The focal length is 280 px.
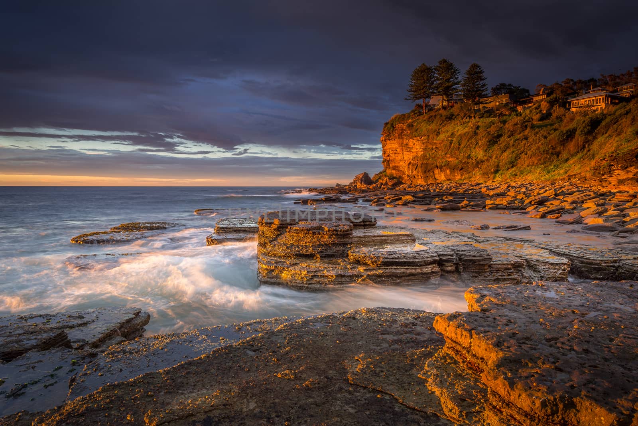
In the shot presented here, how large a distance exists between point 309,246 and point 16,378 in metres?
4.10

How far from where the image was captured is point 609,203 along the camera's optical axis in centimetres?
1091

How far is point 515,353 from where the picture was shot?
71.2 inches

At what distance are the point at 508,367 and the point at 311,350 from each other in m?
1.43

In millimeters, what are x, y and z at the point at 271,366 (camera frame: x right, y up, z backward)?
(-377, -1210, -2227)

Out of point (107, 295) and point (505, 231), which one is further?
point (505, 231)

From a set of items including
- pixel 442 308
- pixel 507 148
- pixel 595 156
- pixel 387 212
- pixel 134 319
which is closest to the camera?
pixel 134 319

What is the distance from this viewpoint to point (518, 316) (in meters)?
2.34

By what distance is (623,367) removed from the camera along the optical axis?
5.40 feet

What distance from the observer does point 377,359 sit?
2.23 metres

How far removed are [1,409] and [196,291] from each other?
3516mm

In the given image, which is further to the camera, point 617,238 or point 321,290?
point 617,238

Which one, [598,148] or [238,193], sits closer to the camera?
[598,148]

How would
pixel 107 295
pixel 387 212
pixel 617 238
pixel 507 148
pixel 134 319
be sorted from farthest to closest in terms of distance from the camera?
1. pixel 507 148
2. pixel 387 212
3. pixel 617 238
4. pixel 107 295
5. pixel 134 319

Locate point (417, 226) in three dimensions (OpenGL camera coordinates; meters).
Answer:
(3.67, -0.52, -10.51)

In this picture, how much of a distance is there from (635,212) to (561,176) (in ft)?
50.7

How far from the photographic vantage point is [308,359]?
90.4 inches

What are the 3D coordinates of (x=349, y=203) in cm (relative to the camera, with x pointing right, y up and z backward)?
(278, 88, -2597)

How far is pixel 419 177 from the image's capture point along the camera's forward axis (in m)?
41.5

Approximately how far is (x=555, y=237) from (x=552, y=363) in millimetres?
7618

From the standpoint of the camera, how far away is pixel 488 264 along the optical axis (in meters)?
4.95

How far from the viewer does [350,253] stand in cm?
532

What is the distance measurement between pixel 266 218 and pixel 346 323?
492cm
